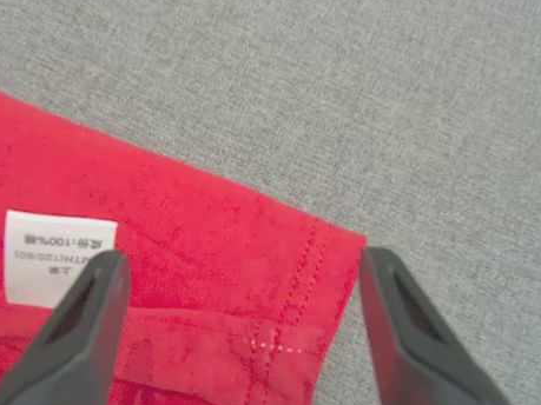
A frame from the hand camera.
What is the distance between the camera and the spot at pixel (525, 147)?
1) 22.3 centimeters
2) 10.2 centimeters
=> 1
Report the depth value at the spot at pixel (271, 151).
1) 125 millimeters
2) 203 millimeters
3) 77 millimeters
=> 2
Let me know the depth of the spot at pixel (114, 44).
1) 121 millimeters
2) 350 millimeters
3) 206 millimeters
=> 3
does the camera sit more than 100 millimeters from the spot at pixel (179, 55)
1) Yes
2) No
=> 1
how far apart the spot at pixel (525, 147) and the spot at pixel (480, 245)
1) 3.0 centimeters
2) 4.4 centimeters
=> 2
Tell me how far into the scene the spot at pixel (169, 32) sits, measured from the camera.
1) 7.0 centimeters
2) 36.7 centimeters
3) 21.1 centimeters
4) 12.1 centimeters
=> 3
